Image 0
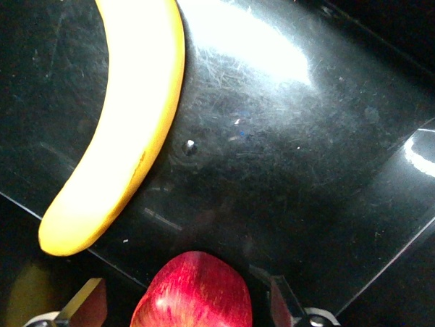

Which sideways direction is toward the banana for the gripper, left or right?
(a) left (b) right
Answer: (a)
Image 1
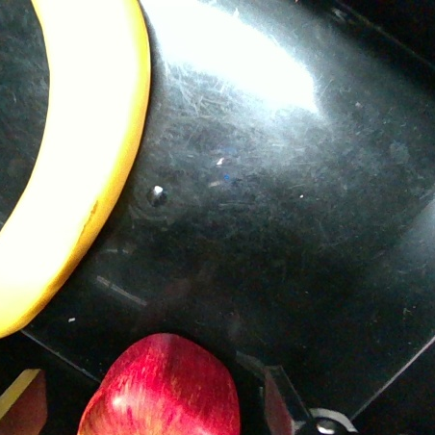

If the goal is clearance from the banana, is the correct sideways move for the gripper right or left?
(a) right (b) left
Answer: (a)
